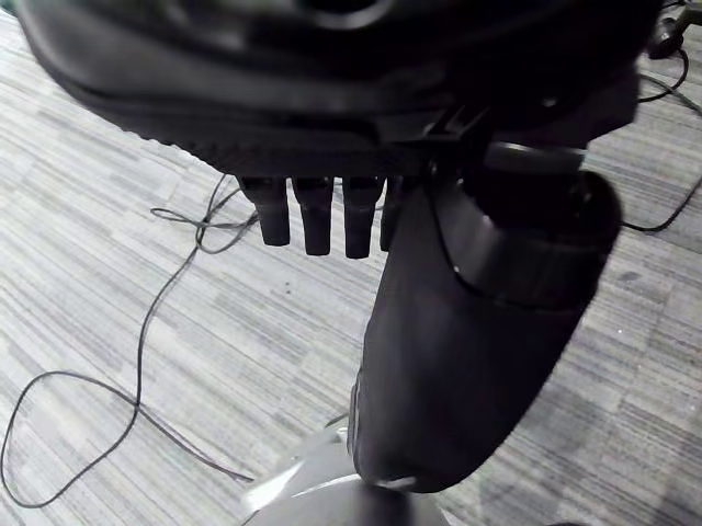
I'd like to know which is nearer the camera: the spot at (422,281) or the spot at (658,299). The spot at (422,281).
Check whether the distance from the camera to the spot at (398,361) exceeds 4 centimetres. Yes.
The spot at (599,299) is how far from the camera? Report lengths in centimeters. 57.5 centimetres.
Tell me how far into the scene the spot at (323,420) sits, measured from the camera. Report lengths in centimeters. 61.3 centimetres.
